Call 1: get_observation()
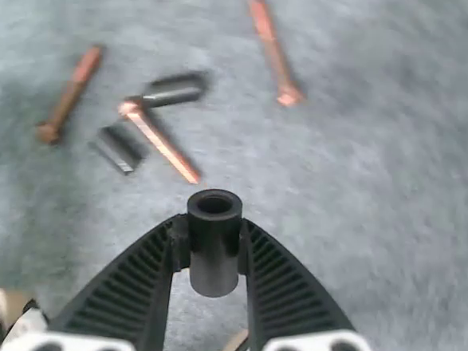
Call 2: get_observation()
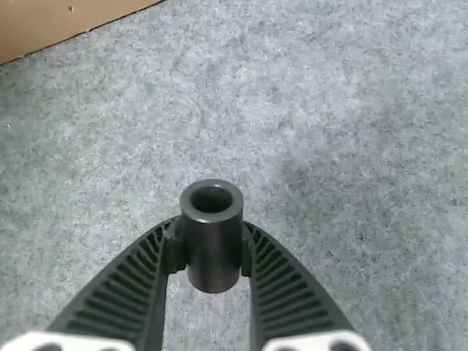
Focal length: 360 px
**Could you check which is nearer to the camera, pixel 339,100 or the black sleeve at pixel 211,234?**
The black sleeve at pixel 211,234

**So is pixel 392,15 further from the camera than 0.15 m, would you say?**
Yes

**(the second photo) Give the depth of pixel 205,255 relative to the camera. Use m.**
0.117 m

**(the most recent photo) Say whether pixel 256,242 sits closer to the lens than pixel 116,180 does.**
Yes

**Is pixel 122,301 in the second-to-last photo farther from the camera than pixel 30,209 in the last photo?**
No

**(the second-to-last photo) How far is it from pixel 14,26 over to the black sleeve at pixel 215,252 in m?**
0.237 m

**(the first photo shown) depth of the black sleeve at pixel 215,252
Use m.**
0.120 m

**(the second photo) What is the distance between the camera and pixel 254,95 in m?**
0.238 m

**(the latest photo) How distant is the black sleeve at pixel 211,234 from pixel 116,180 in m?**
0.136 m

